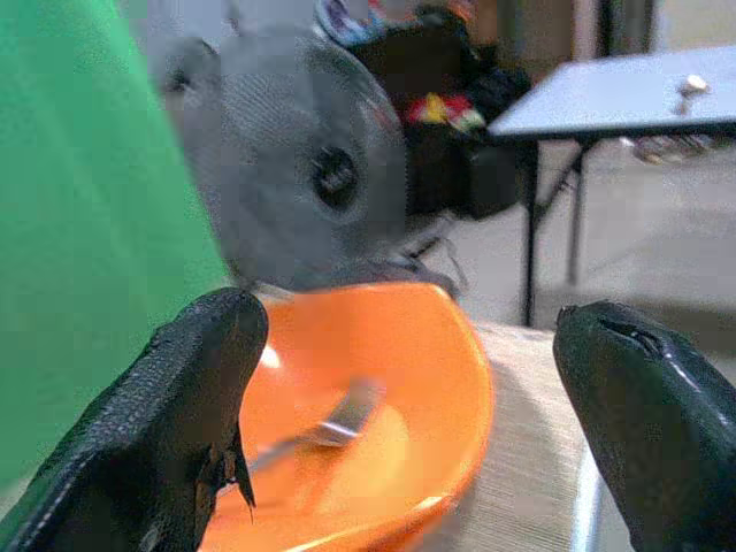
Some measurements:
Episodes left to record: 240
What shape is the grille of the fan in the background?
Round

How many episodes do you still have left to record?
I have 240 episodes left to record.

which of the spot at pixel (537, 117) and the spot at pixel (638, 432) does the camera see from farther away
the spot at pixel (537, 117)

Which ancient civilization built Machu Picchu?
The Inca

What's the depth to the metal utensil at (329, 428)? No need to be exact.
approx. 0.28 meters

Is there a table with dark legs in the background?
Yes, there is.

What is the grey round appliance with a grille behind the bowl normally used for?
Blowing air to cool people

